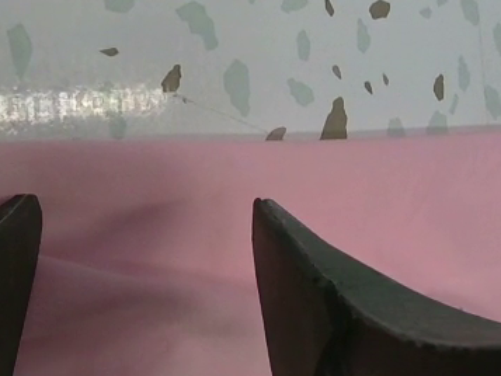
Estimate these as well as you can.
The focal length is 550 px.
Q: Does the pink cloth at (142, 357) lie closer than 9.9 cm to the tips of the claw?
A: Yes.
